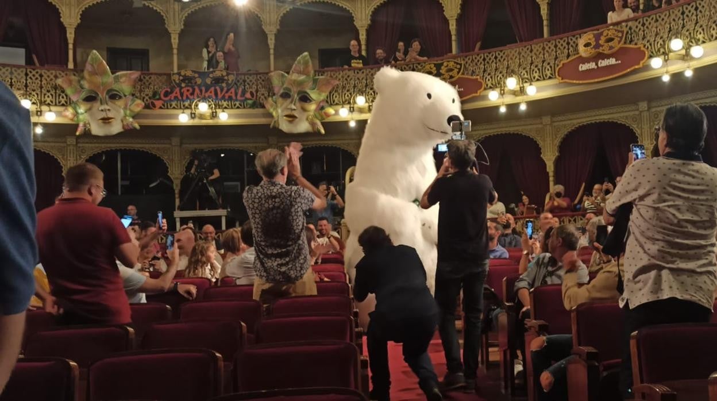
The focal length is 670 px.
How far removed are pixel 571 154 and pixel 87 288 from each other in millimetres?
12270

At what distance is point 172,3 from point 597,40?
31.1 ft

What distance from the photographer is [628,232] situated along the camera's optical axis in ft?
8.13

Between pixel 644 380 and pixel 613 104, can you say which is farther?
pixel 613 104

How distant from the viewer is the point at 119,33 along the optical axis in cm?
1644

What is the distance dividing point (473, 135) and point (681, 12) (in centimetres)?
493

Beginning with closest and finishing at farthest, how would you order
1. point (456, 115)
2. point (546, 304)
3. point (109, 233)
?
point (109, 233) < point (546, 304) < point (456, 115)

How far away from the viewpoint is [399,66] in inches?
536

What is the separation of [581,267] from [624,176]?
3.53 feet

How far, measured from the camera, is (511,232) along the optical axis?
8.61 meters

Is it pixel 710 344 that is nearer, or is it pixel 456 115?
pixel 710 344

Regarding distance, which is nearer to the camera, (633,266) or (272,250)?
(633,266)

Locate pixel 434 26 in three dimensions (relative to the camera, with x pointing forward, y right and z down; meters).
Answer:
(15.32, 1.73, -3.99)

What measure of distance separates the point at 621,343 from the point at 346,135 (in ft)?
41.4

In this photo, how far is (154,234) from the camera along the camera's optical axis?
3.29 meters

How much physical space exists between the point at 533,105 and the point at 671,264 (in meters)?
10.8

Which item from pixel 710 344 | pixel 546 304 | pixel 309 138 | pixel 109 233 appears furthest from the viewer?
pixel 309 138

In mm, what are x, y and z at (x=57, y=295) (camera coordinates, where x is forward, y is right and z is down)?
(2793, -1259, 396)

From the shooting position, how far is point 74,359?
2.51m

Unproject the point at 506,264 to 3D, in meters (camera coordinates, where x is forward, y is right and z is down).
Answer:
(5.53, 1.23, 0.53)

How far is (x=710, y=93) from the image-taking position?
11.1 m

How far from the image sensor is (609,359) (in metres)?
2.92

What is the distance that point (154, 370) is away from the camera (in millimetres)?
2100
